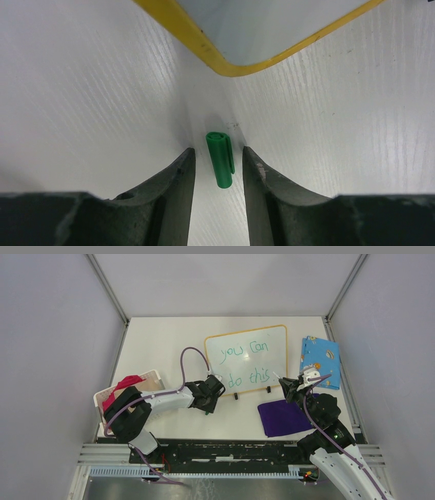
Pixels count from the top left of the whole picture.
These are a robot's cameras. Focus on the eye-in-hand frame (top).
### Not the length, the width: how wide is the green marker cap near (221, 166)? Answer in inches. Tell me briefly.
Edge to edge, the green marker cap near (221, 166) spans 0.6 inches.

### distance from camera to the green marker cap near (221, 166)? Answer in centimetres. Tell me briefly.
From the viewpoint of this photo, the green marker cap near (221, 166) is 14.4 centimetres away.

